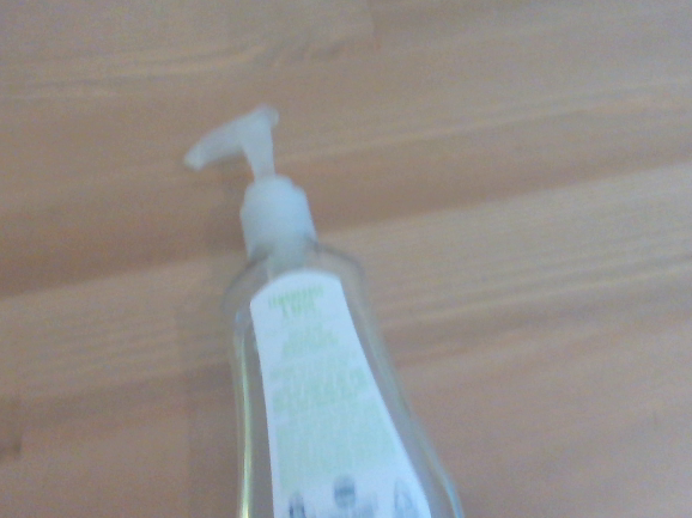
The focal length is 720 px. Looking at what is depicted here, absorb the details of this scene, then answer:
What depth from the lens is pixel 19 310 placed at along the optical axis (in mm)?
279

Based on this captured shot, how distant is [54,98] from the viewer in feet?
1.04

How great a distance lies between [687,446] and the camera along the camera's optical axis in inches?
10.43

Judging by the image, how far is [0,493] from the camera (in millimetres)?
250

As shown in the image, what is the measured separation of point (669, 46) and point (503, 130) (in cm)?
9.2

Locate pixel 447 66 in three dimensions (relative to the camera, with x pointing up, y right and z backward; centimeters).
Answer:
(8.8, 4.6, -33.0)

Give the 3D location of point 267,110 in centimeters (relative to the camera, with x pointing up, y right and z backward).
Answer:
(6.4, -3.4, -31.4)

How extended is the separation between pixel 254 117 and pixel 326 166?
0.04 m

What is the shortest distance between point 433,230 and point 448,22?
108mm

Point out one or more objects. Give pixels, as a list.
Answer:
- bottle (327, 446)

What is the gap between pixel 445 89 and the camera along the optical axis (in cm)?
32.6

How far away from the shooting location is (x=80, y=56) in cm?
32.6

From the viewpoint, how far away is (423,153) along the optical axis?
31.3 centimetres

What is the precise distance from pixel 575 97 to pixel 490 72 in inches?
1.54

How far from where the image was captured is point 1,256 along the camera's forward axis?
0.937 feet
